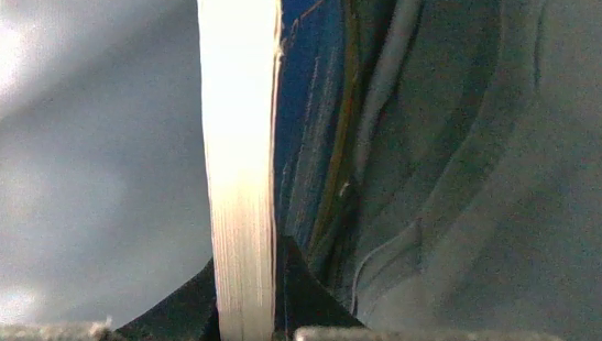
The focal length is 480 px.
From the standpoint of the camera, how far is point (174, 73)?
0.196 metres

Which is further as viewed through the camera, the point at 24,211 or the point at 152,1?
the point at 24,211

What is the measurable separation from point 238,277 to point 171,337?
0.056 ft

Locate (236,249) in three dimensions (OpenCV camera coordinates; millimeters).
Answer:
(-12, 14, 84)

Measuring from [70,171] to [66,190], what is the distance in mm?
10

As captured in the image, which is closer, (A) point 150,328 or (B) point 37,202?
(A) point 150,328

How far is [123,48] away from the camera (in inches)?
7.51

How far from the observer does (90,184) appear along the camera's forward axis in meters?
0.209

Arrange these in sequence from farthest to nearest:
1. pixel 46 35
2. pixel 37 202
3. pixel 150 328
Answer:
pixel 37 202
pixel 46 35
pixel 150 328

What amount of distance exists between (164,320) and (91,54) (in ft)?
0.480

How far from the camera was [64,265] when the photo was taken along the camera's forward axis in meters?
0.222

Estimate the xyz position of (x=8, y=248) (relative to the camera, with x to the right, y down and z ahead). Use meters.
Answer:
(-0.138, 0.036, 0.217)

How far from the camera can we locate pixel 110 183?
0.686 feet

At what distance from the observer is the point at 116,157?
8.09 inches

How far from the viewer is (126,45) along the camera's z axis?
19.0 cm

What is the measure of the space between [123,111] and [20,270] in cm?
9.6

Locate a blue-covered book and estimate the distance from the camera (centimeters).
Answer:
(241, 120), 7.8 centimeters

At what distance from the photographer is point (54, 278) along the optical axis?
224 millimetres
